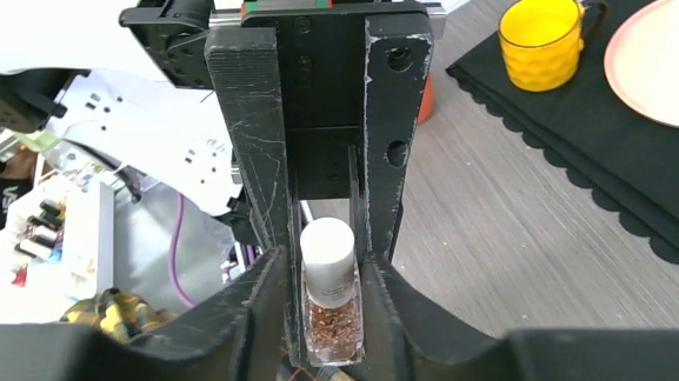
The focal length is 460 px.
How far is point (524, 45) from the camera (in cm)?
52.4
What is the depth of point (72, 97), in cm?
41.8
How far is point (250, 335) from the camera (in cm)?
7.9
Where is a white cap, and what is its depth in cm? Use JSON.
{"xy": [326, 240], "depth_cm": 13.2}
